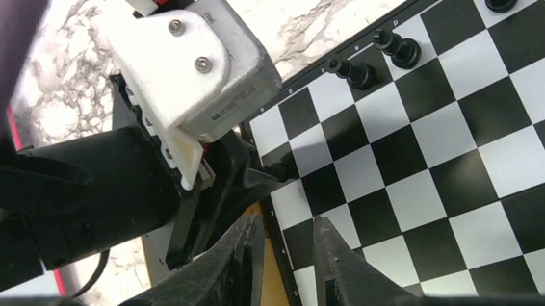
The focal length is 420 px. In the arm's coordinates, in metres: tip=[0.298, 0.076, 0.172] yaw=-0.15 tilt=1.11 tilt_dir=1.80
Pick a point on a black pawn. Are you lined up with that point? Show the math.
Black pawn: pixel (402, 48)
Where the gripper would land if it went straight down: (428, 219)
Offset right in the image ~ -0.003 m
Offset up in the image ~ 0.105 m
Image right, in the arm's axes = (cos(yaw), sin(yaw)) = (cos(-0.15), sin(-0.15)) = (0.989, -0.149)
Image up, in the arm's axes = (-sin(yaw), cos(yaw)) = (0.149, 0.989)
Move = offset right * image right + offset up * image up = -0.003 * (0.989, -0.149) + 0.105 * (0.149, 0.989) = (0.013, 0.104) m
Goal = tip + move = (0.298, 0.076) + (0.013, 0.104) = (0.311, 0.180) m
Length of the move = sqrt(0.013**2 + 0.104**2) = 0.105 m
Lined up (within 0.02 m)? 0.105 >= 0.02, so no
